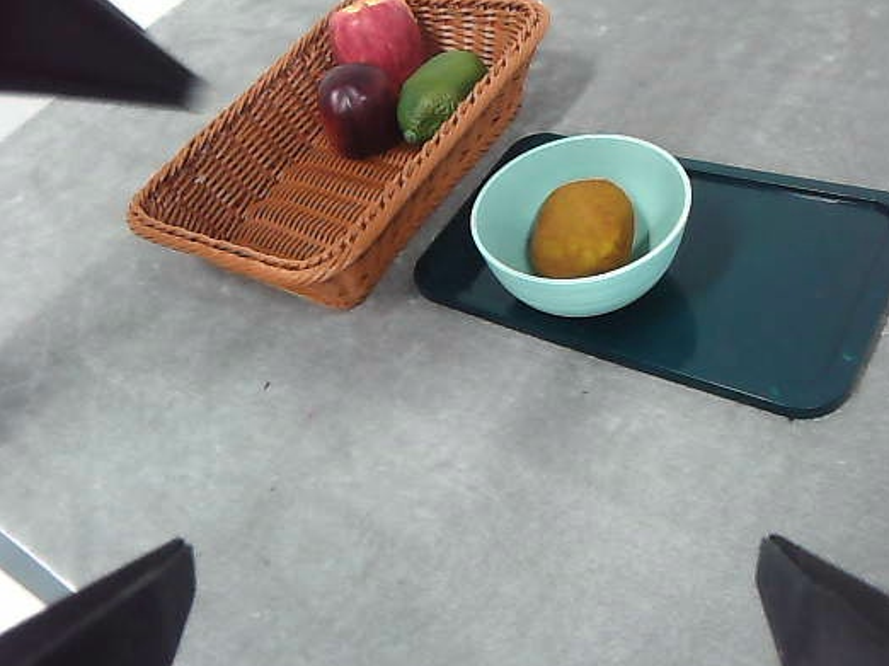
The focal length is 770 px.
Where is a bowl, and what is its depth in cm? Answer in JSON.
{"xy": [637, 166], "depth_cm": 44.0}
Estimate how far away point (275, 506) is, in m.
0.42
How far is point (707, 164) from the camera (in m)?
0.49
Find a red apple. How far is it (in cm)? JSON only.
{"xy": [377, 31], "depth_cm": 56.2}
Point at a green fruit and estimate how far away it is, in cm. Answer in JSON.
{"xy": [445, 80], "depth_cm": 52.4}
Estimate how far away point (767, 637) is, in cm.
32.0
